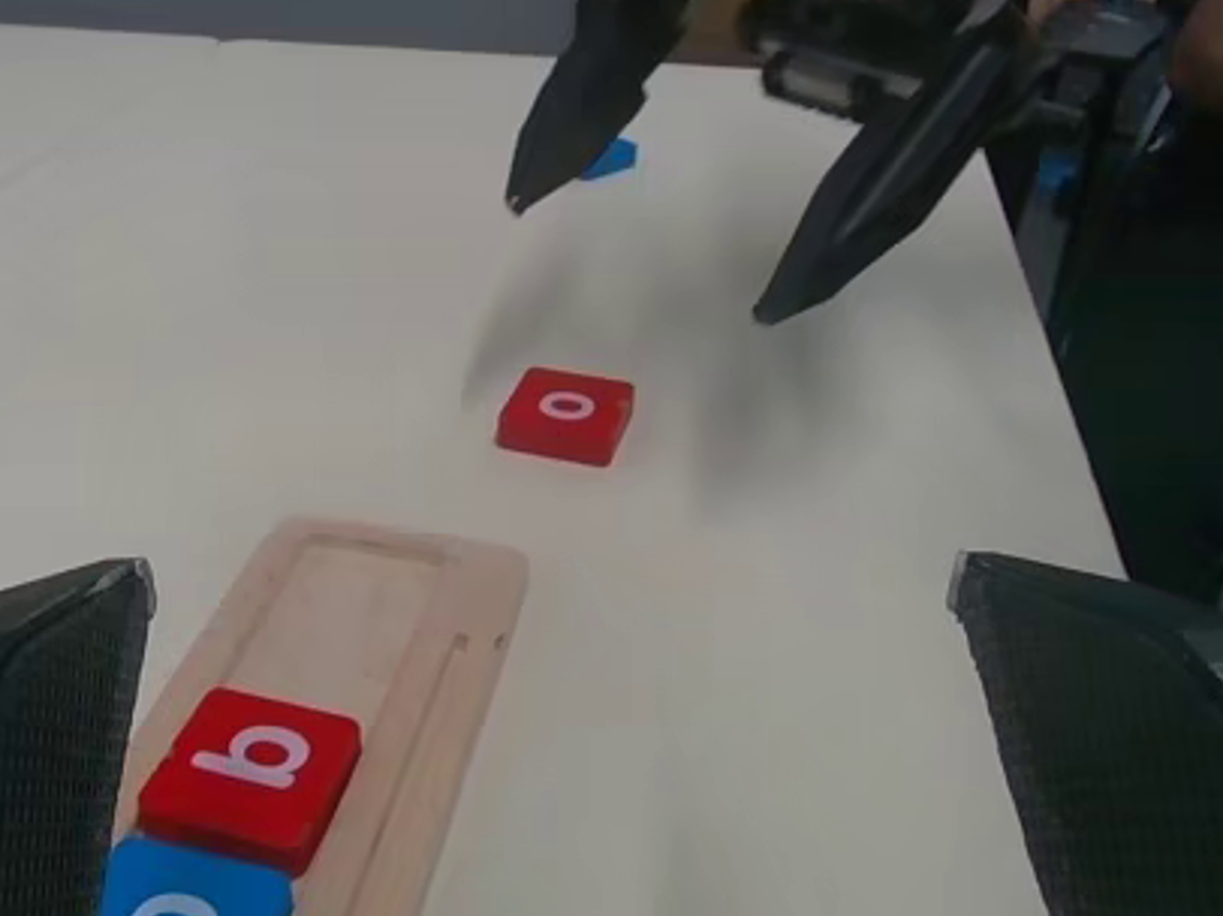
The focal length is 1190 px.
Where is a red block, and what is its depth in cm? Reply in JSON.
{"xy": [251, 784], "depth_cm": 20.1}
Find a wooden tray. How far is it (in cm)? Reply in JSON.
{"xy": [384, 628], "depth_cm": 24.7}
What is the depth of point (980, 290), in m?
0.396
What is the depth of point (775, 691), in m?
0.237
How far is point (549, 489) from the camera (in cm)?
29.6
